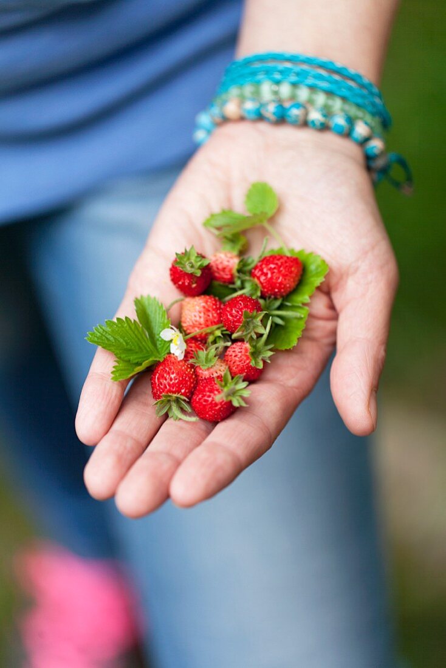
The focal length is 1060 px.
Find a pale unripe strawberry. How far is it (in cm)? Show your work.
Position in the image: (200, 314)
Opposite edges: (186, 344), (214, 296)
Size in the image = √((214 − 186)² + (344 − 296)²) = 56 px
Real size ≈ 2.0 cm
Depth = focal length × real size ÷ size in the image = 1060 × 2.0 ÷ 56 = 37.9 cm
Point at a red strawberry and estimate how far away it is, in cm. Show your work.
Position in the image: (173, 387)
Opposite edges: (172, 354), (173, 419)
Size in the image = √((173 − 172)² + (419 − 354)²) = 65 px
Real size ≈ 2.1 cm
Depth = focal length × real size ÷ size in the image = 1060 × 2.1 ÷ 65 = 34.2 cm
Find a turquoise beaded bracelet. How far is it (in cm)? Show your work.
Position in the image: (306, 105)
Opposite edges: (222, 79), (406, 163)
Size in the image = √((406 − 222)² + (163 − 79)²) = 202 px
Real size ≈ 7.8 cm
Depth = focal length × real size ÷ size in the image = 1060 × 7.8 ÷ 202 = 40.9 cm
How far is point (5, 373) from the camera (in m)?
0.48
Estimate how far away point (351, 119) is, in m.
0.41
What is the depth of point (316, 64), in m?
0.40
